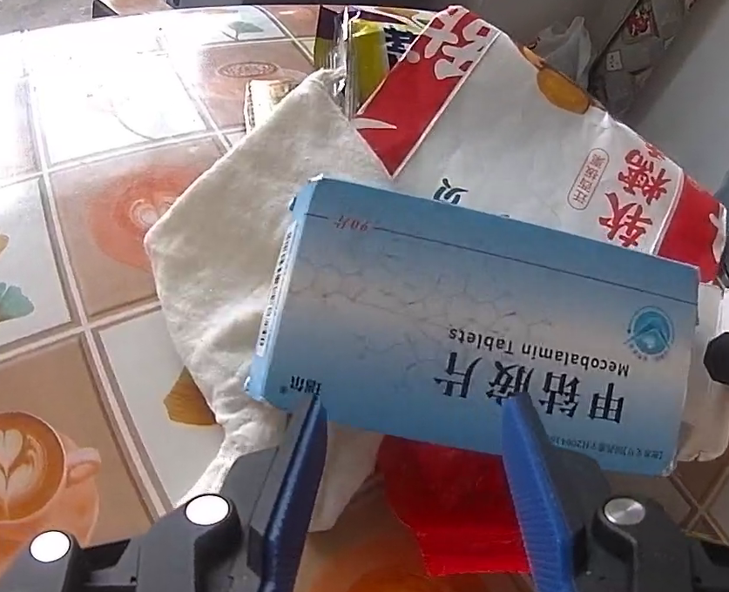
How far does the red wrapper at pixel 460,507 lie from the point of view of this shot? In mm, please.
175

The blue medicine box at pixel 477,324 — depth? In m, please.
0.154

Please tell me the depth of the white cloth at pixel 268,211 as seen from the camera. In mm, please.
192

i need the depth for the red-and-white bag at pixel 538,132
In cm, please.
22.1

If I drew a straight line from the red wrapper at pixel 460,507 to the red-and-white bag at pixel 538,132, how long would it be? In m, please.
0.159

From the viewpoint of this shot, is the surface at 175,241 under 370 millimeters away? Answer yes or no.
yes

